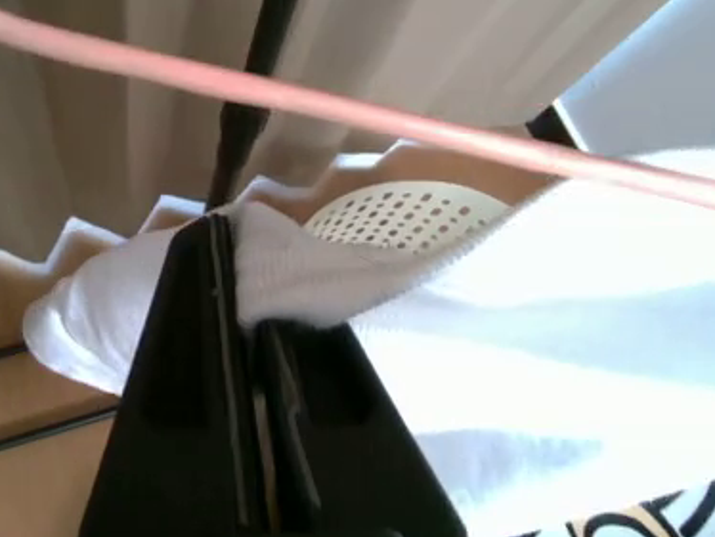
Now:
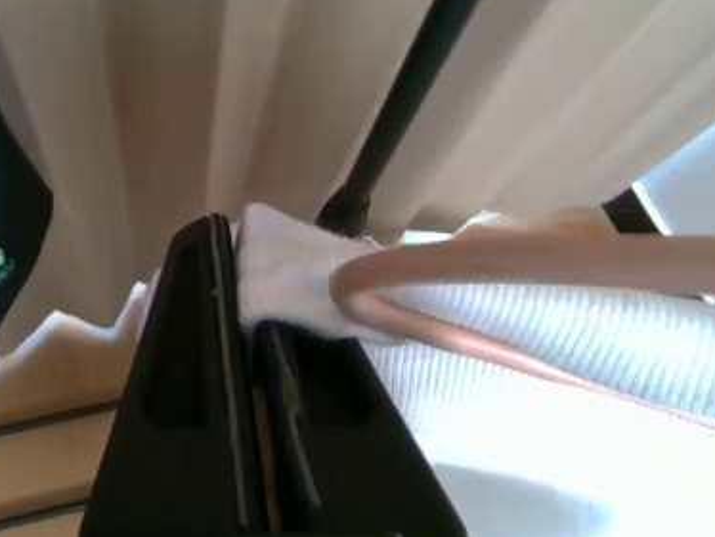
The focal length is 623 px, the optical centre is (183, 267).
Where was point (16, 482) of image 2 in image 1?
out of view
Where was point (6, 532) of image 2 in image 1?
out of view
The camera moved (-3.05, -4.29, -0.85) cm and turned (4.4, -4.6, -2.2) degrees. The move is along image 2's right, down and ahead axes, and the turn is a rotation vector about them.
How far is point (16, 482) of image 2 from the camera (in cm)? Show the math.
In image 1: out of view, so can't triangulate
Depth by eye ≈ 112.4 cm
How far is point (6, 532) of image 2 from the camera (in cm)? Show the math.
In image 1: out of view, so can't triangulate
Depth by eye ≈ 108.9 cm
